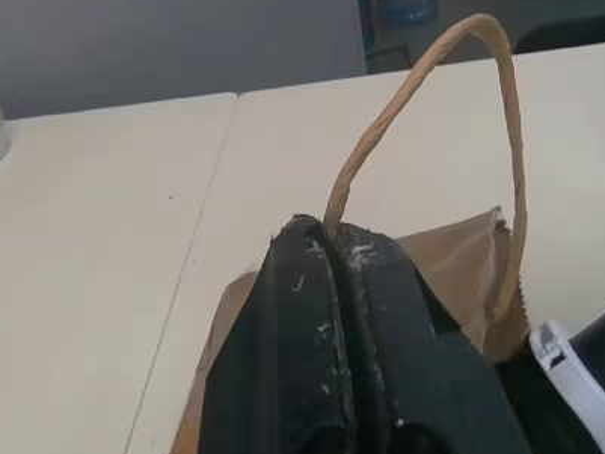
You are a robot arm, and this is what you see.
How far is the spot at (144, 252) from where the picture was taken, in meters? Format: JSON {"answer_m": 0.450}
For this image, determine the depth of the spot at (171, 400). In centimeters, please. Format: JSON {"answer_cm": 34.6}
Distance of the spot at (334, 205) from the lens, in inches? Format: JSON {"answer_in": 4.4}
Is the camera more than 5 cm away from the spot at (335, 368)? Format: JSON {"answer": true}
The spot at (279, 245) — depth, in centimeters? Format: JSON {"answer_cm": 8.4}
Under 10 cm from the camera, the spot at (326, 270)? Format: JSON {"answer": true}
